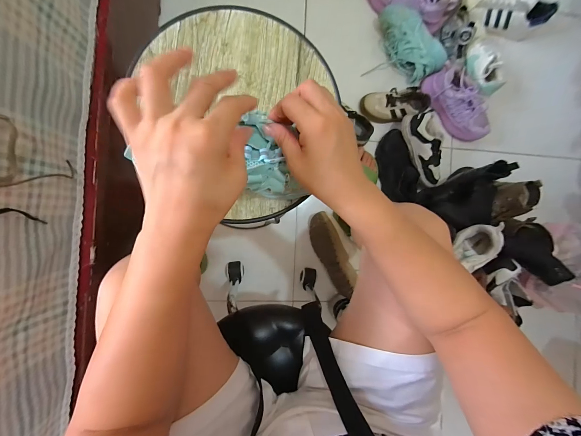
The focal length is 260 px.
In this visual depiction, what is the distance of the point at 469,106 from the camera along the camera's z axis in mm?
782

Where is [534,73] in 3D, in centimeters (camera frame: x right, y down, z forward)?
(91.3, -54.2, 97.0)

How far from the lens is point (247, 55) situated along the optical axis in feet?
1.143

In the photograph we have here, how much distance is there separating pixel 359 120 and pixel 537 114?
78.7 centimetres

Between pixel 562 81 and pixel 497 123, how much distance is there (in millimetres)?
326

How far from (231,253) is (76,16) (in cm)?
58.6

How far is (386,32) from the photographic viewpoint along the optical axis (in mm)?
782

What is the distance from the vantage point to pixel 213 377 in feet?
1.068

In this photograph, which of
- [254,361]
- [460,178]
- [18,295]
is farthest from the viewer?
[460,178]

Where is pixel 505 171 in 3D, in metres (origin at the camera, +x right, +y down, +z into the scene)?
(0.599, -0.130, 0.721)

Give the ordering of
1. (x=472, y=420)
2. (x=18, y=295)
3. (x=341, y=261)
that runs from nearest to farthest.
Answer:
(x=472, y=420)
(x=18, y=295)
(x=341, y=261)

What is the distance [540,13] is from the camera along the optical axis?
79.1cm

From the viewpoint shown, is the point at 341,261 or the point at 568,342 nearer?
the point at 341,261

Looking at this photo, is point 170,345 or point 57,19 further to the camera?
point 57,19

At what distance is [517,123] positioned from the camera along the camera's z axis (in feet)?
3.431

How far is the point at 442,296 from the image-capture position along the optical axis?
0.283 m

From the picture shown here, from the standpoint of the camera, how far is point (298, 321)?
1.574ft

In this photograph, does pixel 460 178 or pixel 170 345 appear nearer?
pixel 170 345

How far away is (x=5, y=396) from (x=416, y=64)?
110.4 cm

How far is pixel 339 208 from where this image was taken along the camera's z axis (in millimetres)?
261

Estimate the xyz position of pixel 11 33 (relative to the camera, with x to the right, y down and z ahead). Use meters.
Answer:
(-0.331, -0.219, 0.307)

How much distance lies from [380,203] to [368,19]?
0.823 metres

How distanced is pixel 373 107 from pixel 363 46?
8.24 inches
